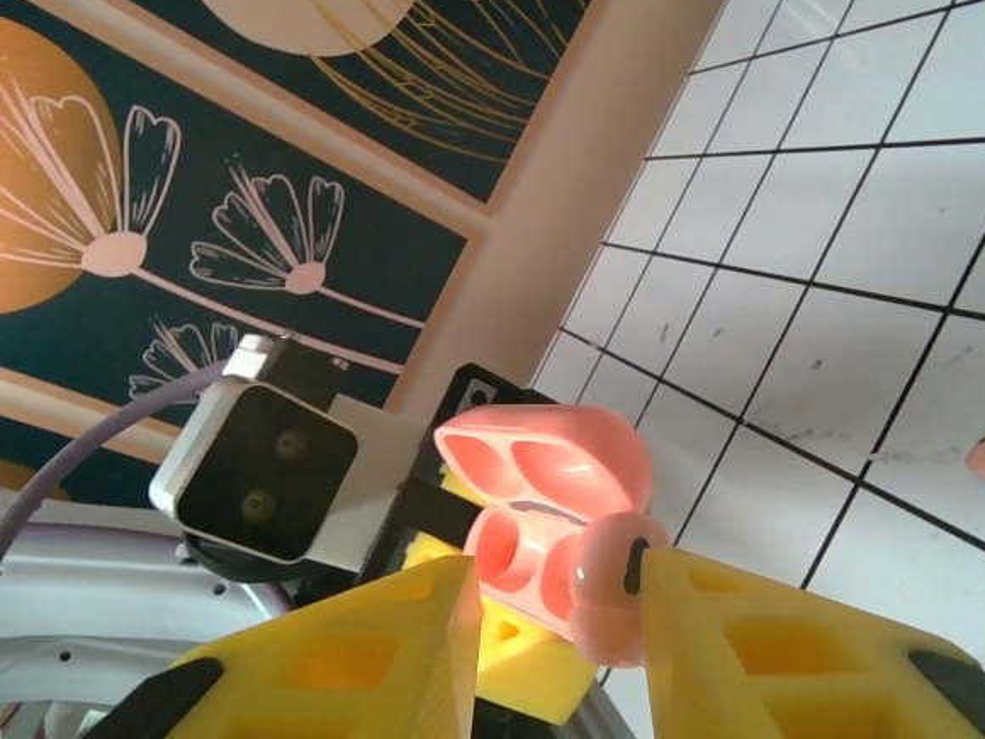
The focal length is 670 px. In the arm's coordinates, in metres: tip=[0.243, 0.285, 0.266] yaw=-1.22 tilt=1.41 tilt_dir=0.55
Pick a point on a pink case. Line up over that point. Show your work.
Pink case: pixel (571, 466)
Where the gripper would land: right of the picture
Gap right in the picture ≈ -0.003 m
Gap up in the picture ≈ 0.026 m
Picture right, in the arm's axes = (cos(yaw), sin(yaw)) = (cos(-1.22), sin(-1.22)) = (0.344, -0.939)
Picture up, in the arm's axes = (-sin(yaw), cos(yaw)) = (0.939, 0.344)
Move = gap right × picture right + gap up × picture up = -0.003 × (0.344, -0.939) + 0.026 × (0.939, 0.344) = (0.023, 0.012) m
Goal = tip + move = (0.243, 0.285) + (0.023, 0.012) = (0.266, 0.297) m
Length of the move = √(0.023² + 0.012²) = 0.026 m
Lined up already (within 0.02 m)? 0.026 ≥ 0.02, so no
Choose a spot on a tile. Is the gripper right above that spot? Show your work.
Tile: pixel (923, 211)
Where the gripper would land: right of the picture
Gap right in the picture ≈ 0.041 m (as if seen from straight overhead; perspective puts the point's pixel left of the landing spot)
Gap up in the picture ≈ 0.289 m
Picture right, in the arm's axes = (cos(yaw), sin(yaw)) = (cos(-1.22), sin(-1.22)) = (0.344, -0.939)
Picture up, in the arm's axes = (-sin(yaw), cos(yaw)) = (0.939, 0.344)
Move = gap right × picture right + gap up × picture up = 0.041 × (0.344, -0.939) + 0.289 × (0.939, 0.344) = (0.285, 0.061) m
Goal = tip + move = (0.243, 0.285) + (0.285, 0.061) = (0.528, 0.346) m
Length of the move = √(0.285² + 0.061²) = 0.291 m
Lined up (within 0.02 m)? 0.291 ≥ 0.02, so no
